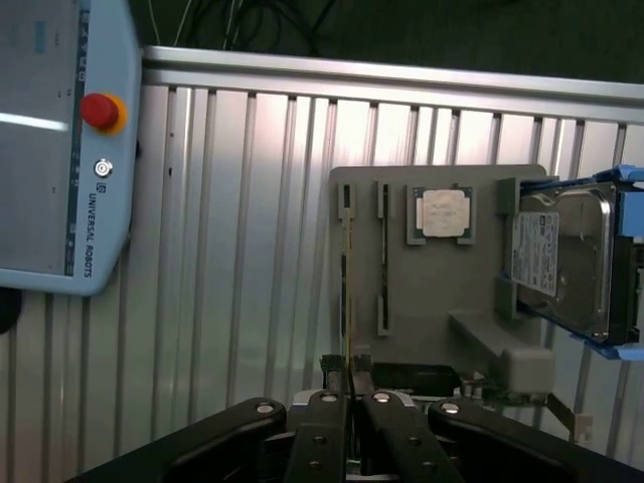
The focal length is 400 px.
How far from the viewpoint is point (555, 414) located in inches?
11.78

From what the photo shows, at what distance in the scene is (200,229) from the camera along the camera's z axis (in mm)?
401

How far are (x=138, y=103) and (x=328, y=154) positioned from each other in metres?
0.185

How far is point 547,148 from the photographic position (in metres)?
0.381

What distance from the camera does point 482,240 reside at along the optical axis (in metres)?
0.382

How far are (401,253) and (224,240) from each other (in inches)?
6.94

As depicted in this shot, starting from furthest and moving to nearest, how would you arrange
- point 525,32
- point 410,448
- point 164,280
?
1. point 525,32
2. point 164,280
3. point 410,448

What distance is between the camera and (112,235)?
14.55 inches

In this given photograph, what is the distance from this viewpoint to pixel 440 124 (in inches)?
15.08

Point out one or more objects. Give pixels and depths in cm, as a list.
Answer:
- pale teach pendant (49, 152): 36.8 cm

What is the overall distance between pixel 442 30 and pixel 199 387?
1227 millimetres

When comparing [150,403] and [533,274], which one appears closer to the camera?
[533,274]

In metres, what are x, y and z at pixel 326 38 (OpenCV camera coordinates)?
(0.017, -0.638, 1.208)

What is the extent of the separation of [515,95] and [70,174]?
43.1cm

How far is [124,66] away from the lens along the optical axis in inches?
14.10

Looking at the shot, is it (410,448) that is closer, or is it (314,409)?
(410,448)

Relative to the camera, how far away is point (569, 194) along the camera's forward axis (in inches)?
10.75

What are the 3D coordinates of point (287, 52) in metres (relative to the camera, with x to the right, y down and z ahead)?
(-0.103, -0.596, 1.212)
